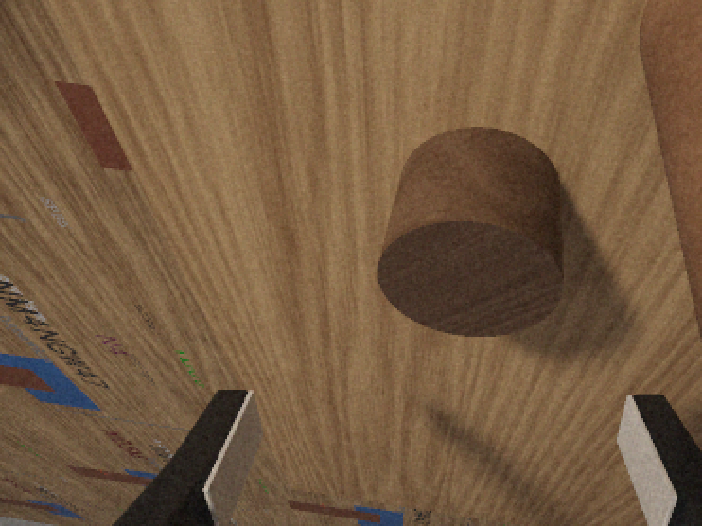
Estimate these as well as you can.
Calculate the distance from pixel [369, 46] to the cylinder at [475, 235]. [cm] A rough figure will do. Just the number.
4
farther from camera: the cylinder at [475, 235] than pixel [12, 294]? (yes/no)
No.
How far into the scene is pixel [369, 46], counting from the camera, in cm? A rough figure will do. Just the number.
9
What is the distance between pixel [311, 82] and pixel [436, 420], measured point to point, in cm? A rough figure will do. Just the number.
15
